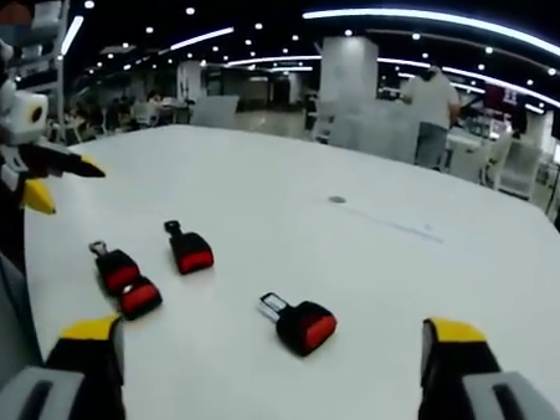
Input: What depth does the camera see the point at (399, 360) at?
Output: 226 mm.
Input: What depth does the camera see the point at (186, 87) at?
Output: 5731 mm.
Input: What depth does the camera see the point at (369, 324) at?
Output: 276 mm.
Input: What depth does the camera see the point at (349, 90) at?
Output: 4542 mm.
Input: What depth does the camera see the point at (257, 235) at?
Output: 447 mm.
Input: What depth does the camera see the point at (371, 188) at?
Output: 710 mm.
